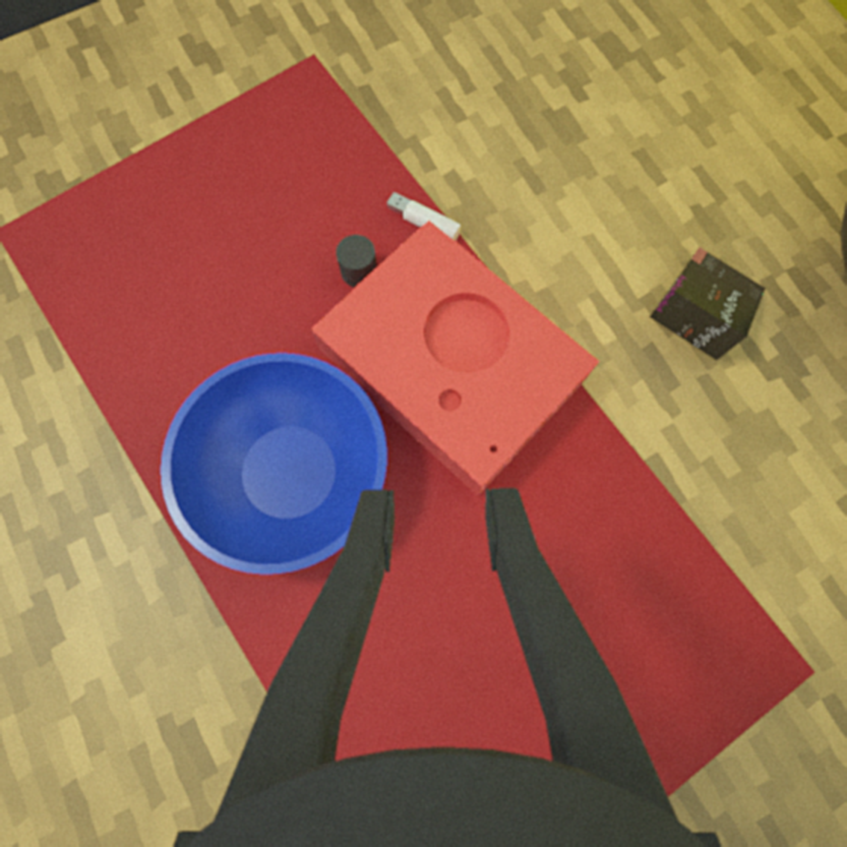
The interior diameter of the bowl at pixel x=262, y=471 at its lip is 10 centimeters.
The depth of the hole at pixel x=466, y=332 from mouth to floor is 1 centimeter.
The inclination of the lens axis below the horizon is 75°.
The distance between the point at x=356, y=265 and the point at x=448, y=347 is 7 centimeters.
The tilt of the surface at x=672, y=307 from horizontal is 90°.
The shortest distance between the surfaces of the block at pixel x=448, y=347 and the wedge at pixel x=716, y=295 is 6 centimeters.
